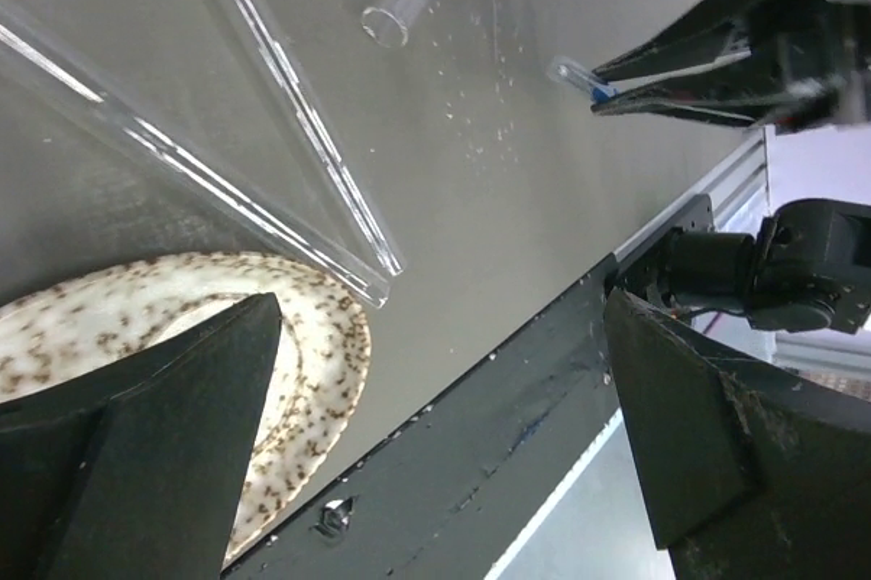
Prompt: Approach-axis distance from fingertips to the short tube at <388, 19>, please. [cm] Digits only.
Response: 15.9

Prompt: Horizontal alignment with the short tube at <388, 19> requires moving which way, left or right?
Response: left

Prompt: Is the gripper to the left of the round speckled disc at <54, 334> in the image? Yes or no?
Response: no

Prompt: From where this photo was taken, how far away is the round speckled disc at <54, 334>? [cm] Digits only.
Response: 16.5

